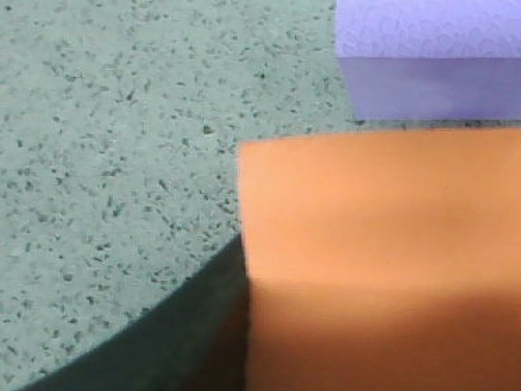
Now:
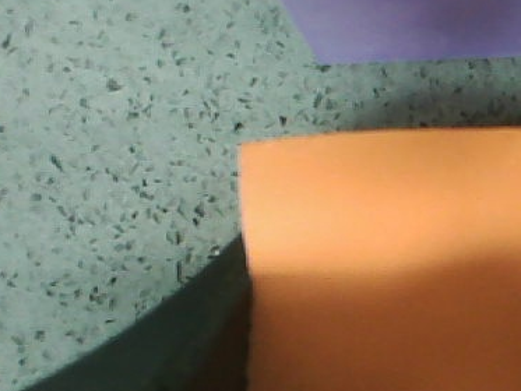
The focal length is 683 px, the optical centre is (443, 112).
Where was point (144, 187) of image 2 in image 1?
[226, 205]
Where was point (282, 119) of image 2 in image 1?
hidden
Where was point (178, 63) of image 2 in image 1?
[254, 115]
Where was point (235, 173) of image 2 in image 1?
hidden
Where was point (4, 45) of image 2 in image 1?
[128, 98]
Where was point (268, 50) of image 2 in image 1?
[320, 109]
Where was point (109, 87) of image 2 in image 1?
[204, 131]
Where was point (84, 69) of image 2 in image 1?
[186, 117]
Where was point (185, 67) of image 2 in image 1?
[259, 119]
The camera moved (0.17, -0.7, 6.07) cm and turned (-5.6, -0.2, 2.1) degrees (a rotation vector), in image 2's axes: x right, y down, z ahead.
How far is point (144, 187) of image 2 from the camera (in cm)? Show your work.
Same point in image 1: (226, 205)
Lens distortion: small
With the camera's turn undone = (226, 205) rotated by (5.6, 0.2, -2.1) degrees = (233, 145)
Disparity in x = 233 - 144 = 89 px
Pixels from centre = 233 - 443 = -210 px
Depth = (focal length * move right - pixels from centre * move ahead) / disparity = (683 * 0.17 - (-210) * 6.07) / 89 = (116.11 - (-1274.7)) / 89 = 1390.81 / 89 = 15.6 cm
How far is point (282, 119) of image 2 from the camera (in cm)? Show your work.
Same point in image 1: hidden, so can't triangulate
Depth by eye ~ 16.3 cm
